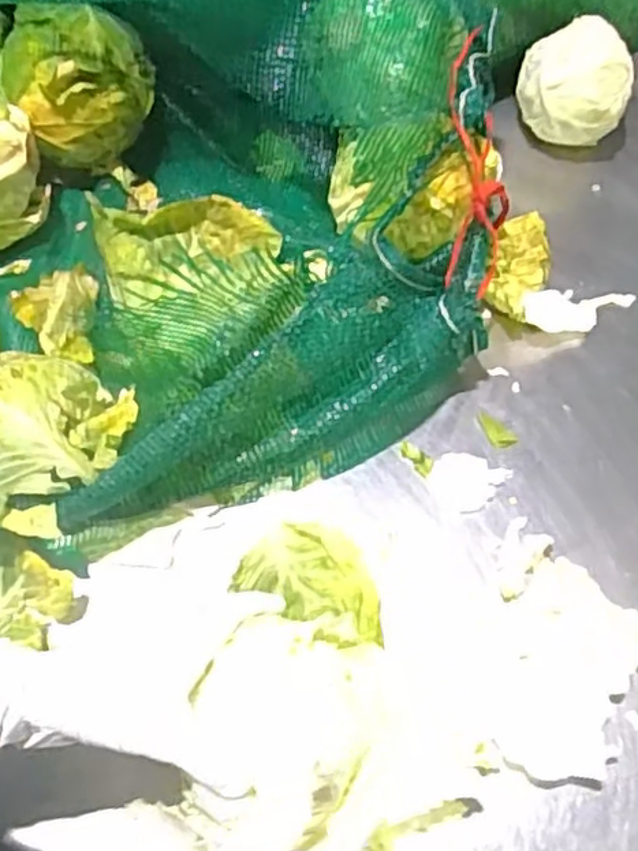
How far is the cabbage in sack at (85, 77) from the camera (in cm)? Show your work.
Edges: (75, 4), (75, 170)
Physical size ≈ 14.8 cm
Apparent size = 170 − 4 = 166 px
Focal length ≈ 820 px
Distance from the camera = focal length × physical size ÷ apparent size = 820 × 14.8 ÷ 166 = 73.1 cm
